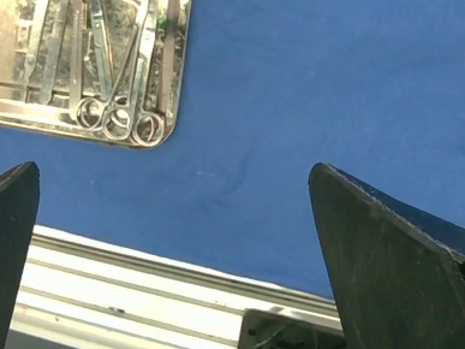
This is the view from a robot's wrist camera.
Measured along the approach axis, the fingertips are short of the tray located at [97, 77] by 0.209 meters.
The TCP must translate sideways to align with the tray located at [97, 77], by 0.069 meters to the left.
